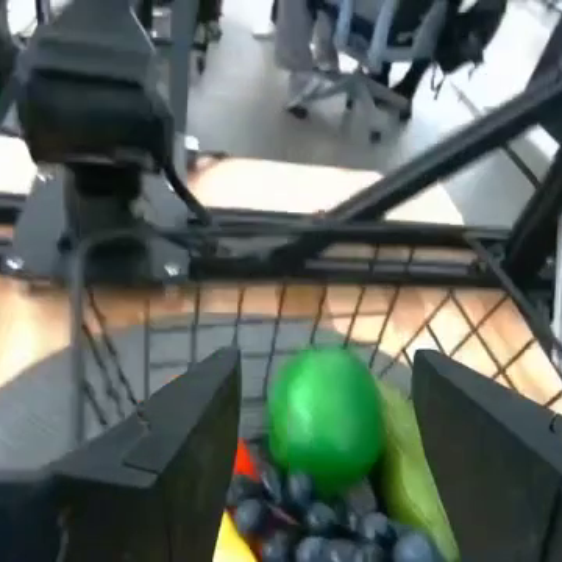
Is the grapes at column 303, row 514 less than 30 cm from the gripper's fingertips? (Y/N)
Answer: Y
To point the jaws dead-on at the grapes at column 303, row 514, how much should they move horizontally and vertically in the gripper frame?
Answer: left by 0.4 cm, down by 13.3 cm
